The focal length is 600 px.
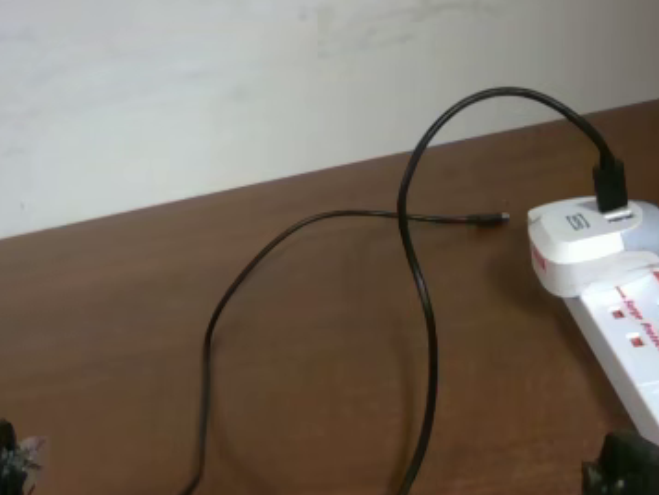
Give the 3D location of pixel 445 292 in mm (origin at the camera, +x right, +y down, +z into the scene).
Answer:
(79, 31, 411)

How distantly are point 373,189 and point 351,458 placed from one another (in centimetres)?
30.8

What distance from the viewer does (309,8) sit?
1.808 feet

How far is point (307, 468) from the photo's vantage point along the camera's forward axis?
31.1cm

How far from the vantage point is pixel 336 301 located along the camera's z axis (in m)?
0.43

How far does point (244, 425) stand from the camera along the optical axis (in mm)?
345

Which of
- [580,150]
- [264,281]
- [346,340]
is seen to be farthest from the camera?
[580,150]

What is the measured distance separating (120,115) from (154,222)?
11.3 centimetres

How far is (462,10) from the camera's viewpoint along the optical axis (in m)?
0.56

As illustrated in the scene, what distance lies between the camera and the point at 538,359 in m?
0.34

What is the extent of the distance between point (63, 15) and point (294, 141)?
0.813ft

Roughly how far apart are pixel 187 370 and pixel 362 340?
0.12m

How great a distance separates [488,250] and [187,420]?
0.24 m

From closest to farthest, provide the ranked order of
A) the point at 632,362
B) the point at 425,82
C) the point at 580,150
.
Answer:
1. the point at 632,362
2. the point at 580,150
3. the point at 425,82

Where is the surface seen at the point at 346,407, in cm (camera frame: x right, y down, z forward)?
(0.9, 9.0, 34.2)

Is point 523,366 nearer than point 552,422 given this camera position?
No

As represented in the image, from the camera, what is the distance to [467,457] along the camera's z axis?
0.30 meters

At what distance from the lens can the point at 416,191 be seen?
21.56 inches

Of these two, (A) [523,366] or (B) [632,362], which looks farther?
(A) [523,366]

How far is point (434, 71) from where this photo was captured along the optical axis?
0.58 meters

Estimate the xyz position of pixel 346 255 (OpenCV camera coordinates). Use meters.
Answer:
(0.013, 0.007, 0.480)

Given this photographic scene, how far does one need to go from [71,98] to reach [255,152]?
19.0 cm
